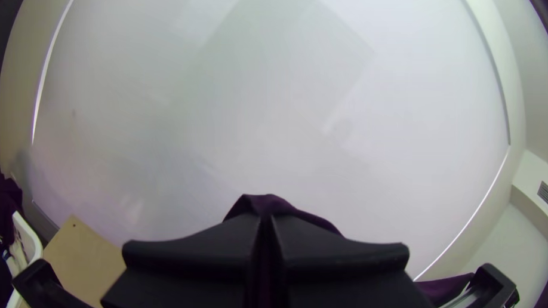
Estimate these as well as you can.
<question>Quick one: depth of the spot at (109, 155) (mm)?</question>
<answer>Looks like 390 mm.</answer>
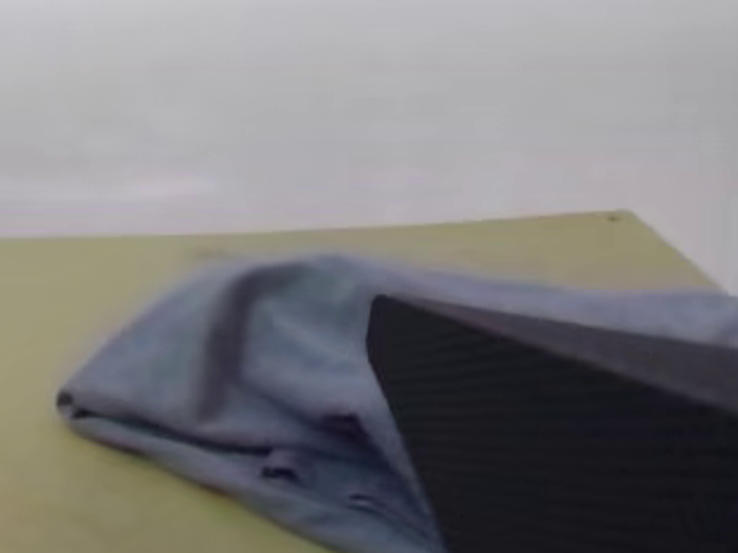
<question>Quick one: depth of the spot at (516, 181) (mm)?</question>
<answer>Looks like 710 mm.</answer>
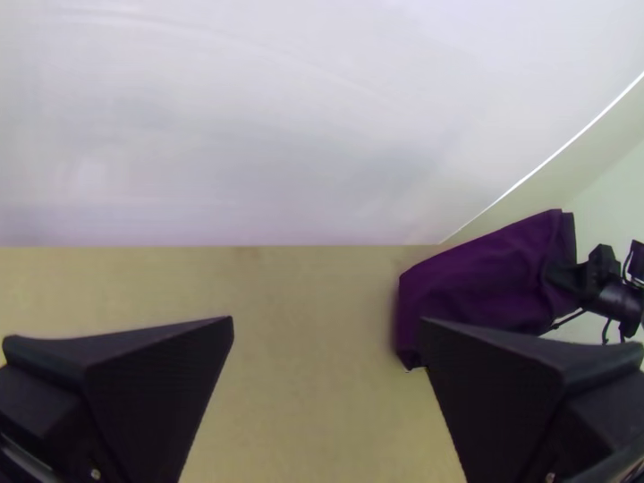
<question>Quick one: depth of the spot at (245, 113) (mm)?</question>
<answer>Looks like 380 mm.</answer>
